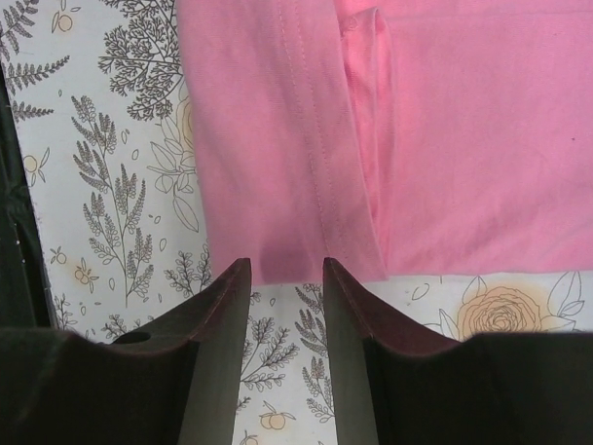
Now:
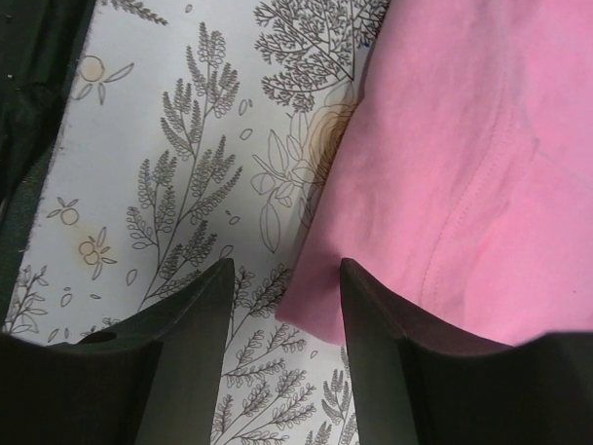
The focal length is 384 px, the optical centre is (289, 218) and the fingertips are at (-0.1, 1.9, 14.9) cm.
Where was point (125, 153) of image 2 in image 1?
[70, 206]
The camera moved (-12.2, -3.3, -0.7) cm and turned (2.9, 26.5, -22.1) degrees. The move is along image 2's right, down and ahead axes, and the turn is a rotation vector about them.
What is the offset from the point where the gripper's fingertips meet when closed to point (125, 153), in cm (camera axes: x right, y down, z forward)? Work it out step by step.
Match in image 1: (70, 206)
Lens distortion: small
With the camera's turn undone = (70, 206) rotated by (-2.9, -26.5, 22.1) degrees = (-239, 54)
Shift in x = -239 − 125 = -364 px
Pixels from centre = -239 − 289 = -528 px
Depth = (focal length × move right − pixels from centre × move ahead) / shift = (384 × (-12.2) − (-528) × (-0.7)) / (-364) = (-4684.8 − 369.6) / (-364) = -5054.4 / (-364) = 13.9 cm
Right of the camera = (x − centre x) × depth / focal length = (125 − 289) × 13.9 / 384 = -5.9 cm
Down from the camera = (y − centre y) × depth / focal length = (153 − 218) × 13.9 / 384 = -2.4 cm
From the fingertips = (right, down, depth) − fingertips = (-5.9, -2.4, 13.9) − (-0.1, 1.9, 14.9) = (-5.8, -4.3, -1.0) cm
Would the fingertips close on that exact spot? no
